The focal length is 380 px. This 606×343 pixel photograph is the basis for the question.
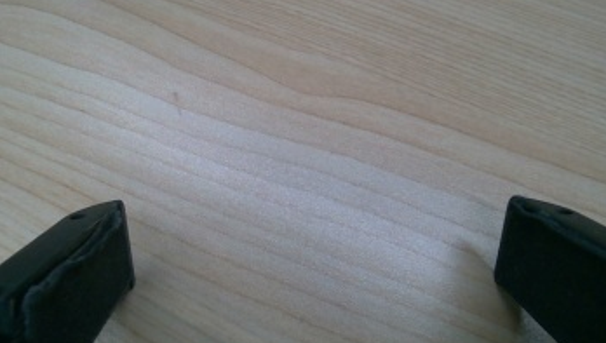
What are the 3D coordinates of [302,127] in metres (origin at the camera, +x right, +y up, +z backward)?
(-0.001, 0.013, -0.119)

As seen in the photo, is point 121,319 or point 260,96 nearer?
point 121,319

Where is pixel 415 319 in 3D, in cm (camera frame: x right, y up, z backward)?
(2.8, -3.7, -9.4)

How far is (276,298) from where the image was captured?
0.311 ft

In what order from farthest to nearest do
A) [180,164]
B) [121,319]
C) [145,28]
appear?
[145,28] → [180,164] → [121,319]

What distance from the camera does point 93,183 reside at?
107 millimetres

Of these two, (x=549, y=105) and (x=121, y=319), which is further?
(x=549, y=105)

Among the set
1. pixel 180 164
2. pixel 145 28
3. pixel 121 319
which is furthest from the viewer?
pixel 145 28

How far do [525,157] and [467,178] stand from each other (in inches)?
0.80

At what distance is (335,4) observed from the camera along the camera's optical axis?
14.7 centimetres

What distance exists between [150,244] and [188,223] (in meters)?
0.01

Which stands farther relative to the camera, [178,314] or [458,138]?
[458,138]

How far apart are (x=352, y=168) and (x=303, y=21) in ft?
0.21

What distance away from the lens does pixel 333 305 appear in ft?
0.31

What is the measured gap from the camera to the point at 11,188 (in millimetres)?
105

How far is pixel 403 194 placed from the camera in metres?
0.11

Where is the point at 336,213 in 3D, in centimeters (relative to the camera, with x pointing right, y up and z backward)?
(0.9, -1.2, -10.6)

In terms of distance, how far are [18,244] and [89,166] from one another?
28mm

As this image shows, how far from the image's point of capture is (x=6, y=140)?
11.2 centimetres

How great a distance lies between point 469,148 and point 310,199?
2.03 inches

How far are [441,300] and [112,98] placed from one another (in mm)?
115

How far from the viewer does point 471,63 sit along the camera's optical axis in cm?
13.5

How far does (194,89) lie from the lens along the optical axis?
0.12 meters
